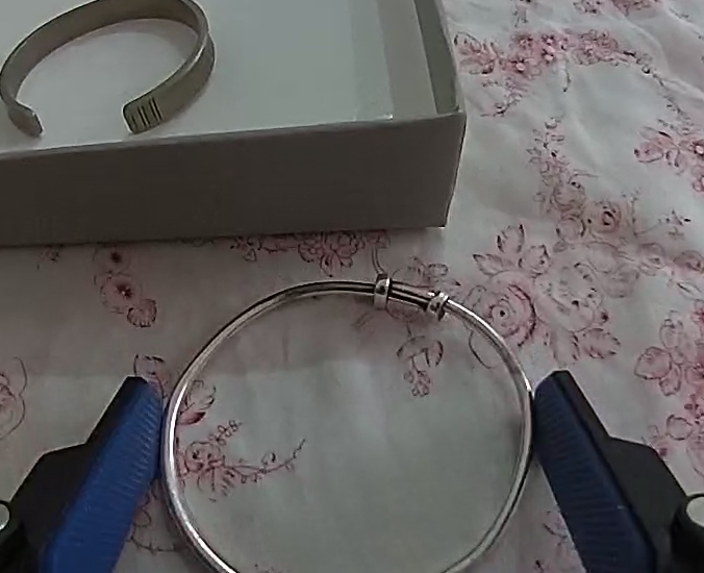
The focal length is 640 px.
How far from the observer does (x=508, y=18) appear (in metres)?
0.193

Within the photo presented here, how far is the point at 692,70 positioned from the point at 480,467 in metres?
0.149

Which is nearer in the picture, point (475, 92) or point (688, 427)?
point (688, 427)

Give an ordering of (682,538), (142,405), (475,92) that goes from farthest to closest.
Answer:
(475,92) → (142,405) → (682,538)

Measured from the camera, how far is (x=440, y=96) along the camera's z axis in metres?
0.133

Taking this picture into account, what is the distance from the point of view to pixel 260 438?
0.121 m

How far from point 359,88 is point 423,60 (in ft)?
0.075

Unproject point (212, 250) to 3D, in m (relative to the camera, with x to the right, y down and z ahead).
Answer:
(-0.031, -0.008, 0.144)

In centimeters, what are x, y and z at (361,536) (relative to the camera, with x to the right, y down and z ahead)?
(0.2, 4.5, 11.1)

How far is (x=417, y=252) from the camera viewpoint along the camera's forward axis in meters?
0.143

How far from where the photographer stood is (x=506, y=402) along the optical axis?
0.406 ft

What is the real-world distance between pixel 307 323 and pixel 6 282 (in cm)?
7.4

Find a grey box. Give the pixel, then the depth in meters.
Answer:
[40, 202], 0.127 meters

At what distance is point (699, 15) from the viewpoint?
0.200 m

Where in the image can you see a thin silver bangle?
[347,448]

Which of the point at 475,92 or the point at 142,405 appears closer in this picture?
the point at 142,405

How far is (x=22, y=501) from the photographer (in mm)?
80

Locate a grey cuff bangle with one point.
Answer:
(107, 61)

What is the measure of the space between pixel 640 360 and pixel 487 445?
39 mm

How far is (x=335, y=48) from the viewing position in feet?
0.594
